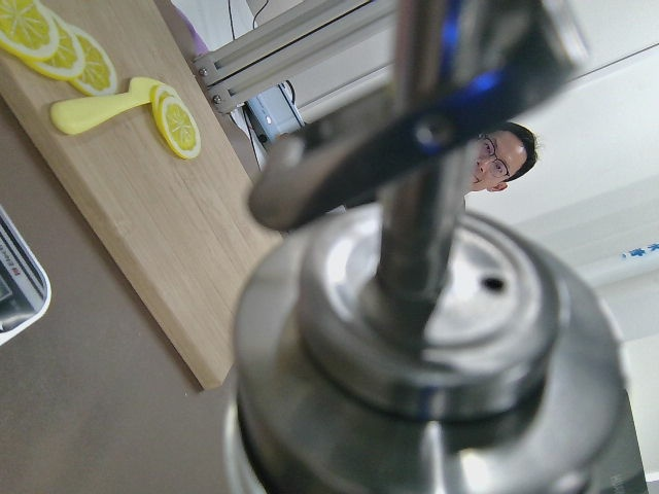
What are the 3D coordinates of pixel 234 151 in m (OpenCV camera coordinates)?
(-0.109, -0.106, 0.538)

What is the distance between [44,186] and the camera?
301 mm

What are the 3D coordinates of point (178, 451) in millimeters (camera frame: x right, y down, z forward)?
(-106, 143, 330)

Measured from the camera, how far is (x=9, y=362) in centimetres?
24.3

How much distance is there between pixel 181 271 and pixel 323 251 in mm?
283

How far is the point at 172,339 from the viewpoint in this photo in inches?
14.15

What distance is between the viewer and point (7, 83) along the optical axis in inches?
11.41

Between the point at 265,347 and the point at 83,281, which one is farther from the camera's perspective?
the point at 83,281

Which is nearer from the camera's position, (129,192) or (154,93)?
(129,192)

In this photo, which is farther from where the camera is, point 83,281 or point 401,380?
point 83,281

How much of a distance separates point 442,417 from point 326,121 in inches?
2.58

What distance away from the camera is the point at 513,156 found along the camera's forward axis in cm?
146.9

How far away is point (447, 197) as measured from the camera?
0.306 feet

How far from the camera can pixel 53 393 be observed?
0.26m

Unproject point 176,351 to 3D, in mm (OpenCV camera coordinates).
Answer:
(-117, 81, 363)

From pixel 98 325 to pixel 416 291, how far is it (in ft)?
0.85

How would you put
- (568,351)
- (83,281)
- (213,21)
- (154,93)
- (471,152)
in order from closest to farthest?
(471,152) < (568,351) < (83,281) < (154,93) < (213,21)

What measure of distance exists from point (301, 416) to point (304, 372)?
0.01 metres

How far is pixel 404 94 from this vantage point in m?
0.09

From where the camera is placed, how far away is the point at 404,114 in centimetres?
8.4

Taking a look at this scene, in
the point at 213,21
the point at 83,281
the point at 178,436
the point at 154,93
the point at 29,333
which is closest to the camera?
the point at 29,333

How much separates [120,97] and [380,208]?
33.5 cm

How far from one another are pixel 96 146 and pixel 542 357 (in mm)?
329
